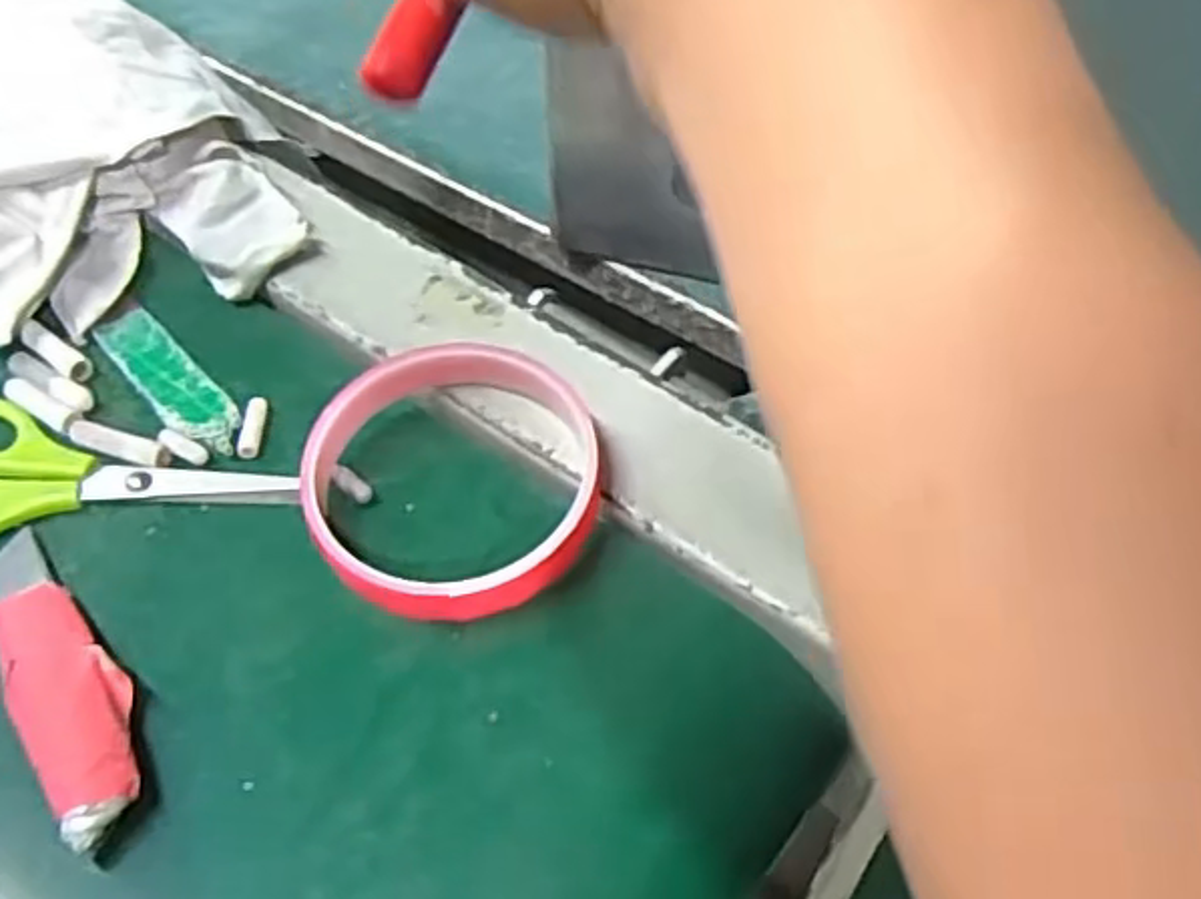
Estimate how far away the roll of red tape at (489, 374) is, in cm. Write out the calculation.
Opposite edges: (298, 478), (607, 478)
Actual size ≈ 8.9 cm
Apparent size = 607 - 298 = 309 px
Focal length ≈ 1120 px
Depth = focal length × actual size / apparent size = 1120 × 8.9 / 309 = 32.3 cm
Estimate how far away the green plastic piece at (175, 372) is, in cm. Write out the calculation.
Opposite edges: (108, 319), (234, 454)
Actual size ≈ 6.0 cm
Apparent size = √((234 - 108)² + (454 - 319)²) = 185 px
Depth = focal length × actual size / apparent size = 1120 × 6.0 / 185 = 36.3 cm
